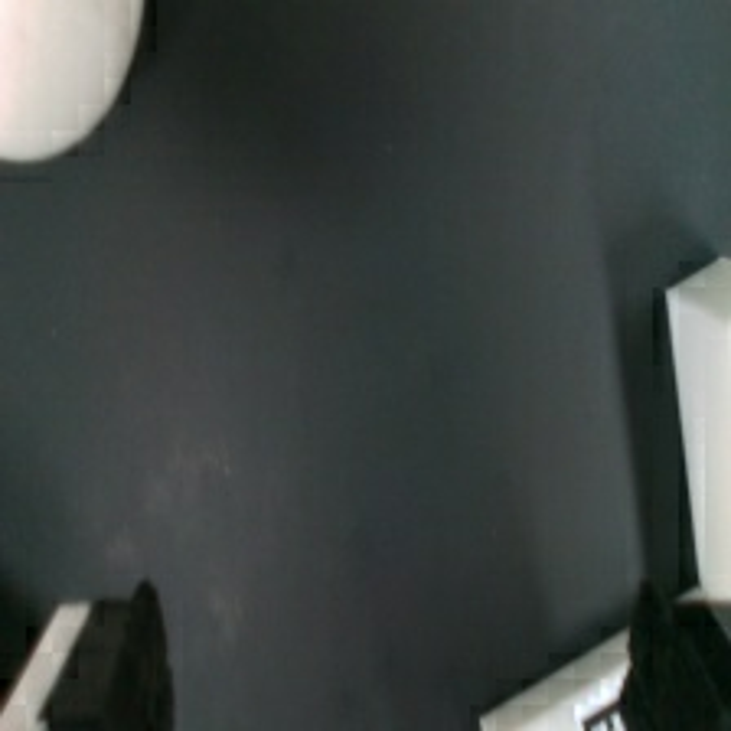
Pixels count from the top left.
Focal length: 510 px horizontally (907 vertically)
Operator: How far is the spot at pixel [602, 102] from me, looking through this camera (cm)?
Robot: about 16.6 cm
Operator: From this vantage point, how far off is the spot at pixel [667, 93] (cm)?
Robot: about 16.7 cm
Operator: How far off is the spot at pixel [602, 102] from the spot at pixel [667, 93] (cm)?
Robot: about 2.2 cm
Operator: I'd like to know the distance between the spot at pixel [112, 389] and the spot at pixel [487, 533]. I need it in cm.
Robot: about 12.9 cm
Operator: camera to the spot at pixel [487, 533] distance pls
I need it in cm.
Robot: about 18.2 cm
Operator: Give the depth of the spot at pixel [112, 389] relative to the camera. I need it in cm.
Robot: about 16.7 cm
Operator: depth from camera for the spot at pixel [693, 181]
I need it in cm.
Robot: about 17.1 cm
